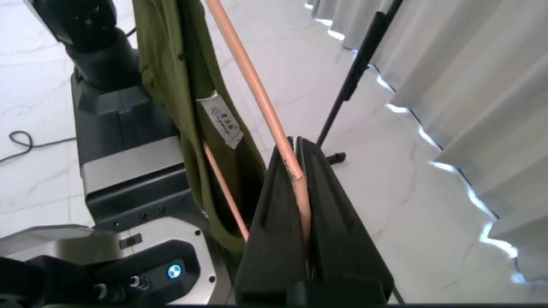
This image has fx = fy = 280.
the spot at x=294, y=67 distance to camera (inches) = 66.1
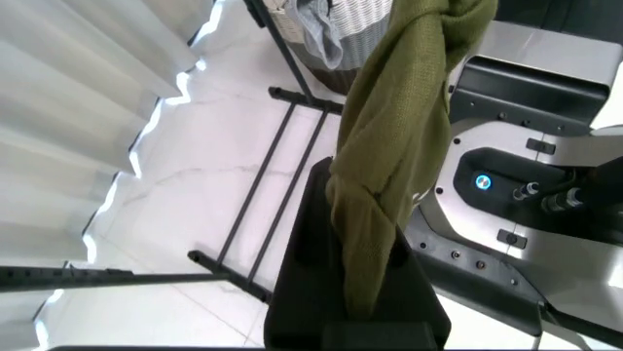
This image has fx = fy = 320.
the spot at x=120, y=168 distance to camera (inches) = 53.2
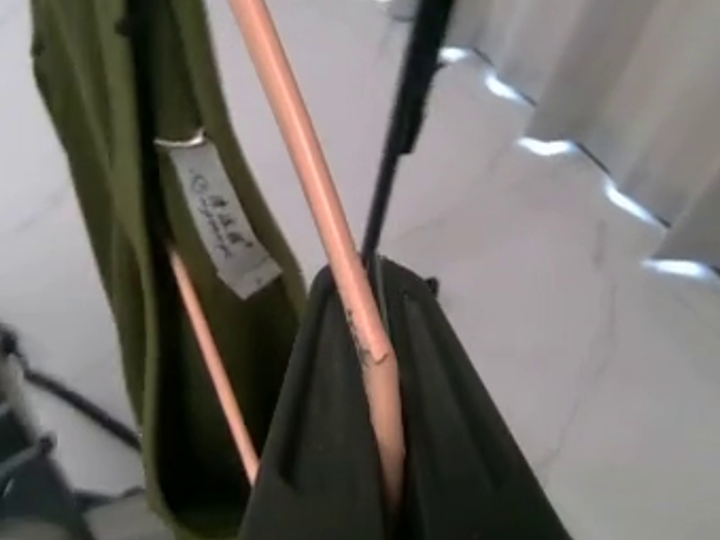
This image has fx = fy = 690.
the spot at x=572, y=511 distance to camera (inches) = 45.3
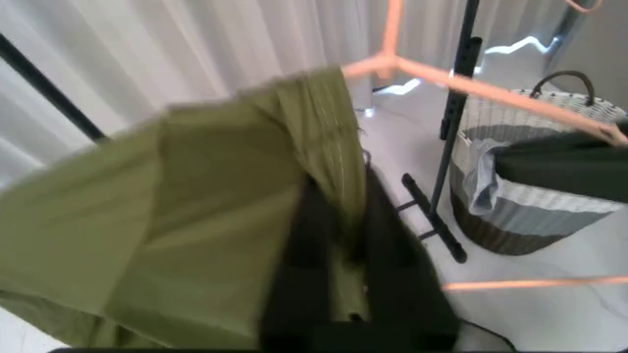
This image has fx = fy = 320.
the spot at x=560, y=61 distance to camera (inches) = 57.5
